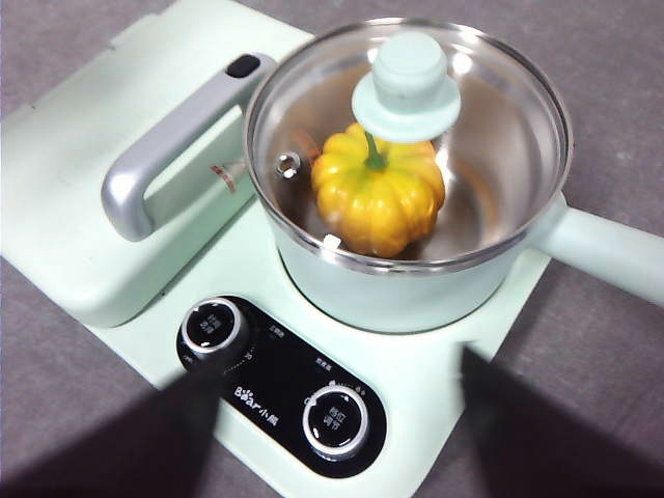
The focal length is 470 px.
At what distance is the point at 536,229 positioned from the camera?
0.209 m

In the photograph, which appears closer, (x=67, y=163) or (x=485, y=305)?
(x=485, y=305)

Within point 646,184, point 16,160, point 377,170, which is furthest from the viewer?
point 646,184

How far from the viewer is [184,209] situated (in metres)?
0.284

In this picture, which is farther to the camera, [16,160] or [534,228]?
[16,160]

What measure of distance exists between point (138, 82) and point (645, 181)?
0.400 m

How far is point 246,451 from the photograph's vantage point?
0.246 m

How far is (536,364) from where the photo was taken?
0.313 m

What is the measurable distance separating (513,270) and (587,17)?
352 millimetres

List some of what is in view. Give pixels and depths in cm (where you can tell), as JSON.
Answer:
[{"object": "small steamer", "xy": [415, 285], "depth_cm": 21.0}, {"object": "pumpkin", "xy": [379, 191], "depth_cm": 26.4}, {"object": "lid", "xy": [407, 145]}]

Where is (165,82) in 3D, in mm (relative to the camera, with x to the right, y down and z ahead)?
(-126, -119, 340)

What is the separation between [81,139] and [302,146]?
0.157m

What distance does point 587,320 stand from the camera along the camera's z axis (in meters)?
0.327

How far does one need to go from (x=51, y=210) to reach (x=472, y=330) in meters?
0.263

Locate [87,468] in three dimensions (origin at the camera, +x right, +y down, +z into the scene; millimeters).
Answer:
(-38, 33, 70)

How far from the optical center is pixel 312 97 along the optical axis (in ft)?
0.889

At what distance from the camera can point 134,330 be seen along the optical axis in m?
0.281

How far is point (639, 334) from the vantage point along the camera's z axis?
1.048 feet
